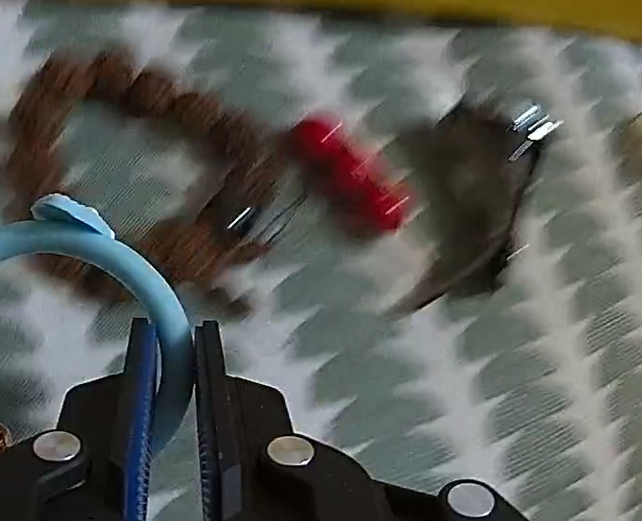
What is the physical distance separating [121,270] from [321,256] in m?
0.102

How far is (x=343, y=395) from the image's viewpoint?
0.646 ft

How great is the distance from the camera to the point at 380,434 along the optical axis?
0.196 m

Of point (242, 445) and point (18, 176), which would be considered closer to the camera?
point (242, 445)

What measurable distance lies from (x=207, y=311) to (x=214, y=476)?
111 mm

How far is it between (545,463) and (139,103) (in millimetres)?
210

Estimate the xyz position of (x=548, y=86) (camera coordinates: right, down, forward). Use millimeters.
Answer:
(117, -80, 267)

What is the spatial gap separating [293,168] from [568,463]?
0.168m

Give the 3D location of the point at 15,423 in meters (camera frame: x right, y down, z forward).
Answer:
(-0.087, 0.051, 0.152)

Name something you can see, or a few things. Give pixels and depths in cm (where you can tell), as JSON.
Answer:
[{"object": "red clip", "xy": [349, 172], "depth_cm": 21.0}, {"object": "dark watch", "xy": [486, 200], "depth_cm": 24.1}, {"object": "brown bead bracelet", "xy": [135, 181]}, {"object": "light blue bangle", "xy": [12, 276]}]

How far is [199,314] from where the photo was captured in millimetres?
185

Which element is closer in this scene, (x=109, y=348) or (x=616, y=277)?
(x=109, y=348)

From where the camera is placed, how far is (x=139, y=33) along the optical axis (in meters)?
0.213

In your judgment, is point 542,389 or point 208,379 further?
point 542,389

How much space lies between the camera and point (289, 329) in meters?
0.199

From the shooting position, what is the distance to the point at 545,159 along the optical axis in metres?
0.259

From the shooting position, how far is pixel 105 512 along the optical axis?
68 millimetres

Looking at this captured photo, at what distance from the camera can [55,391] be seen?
0.161 m
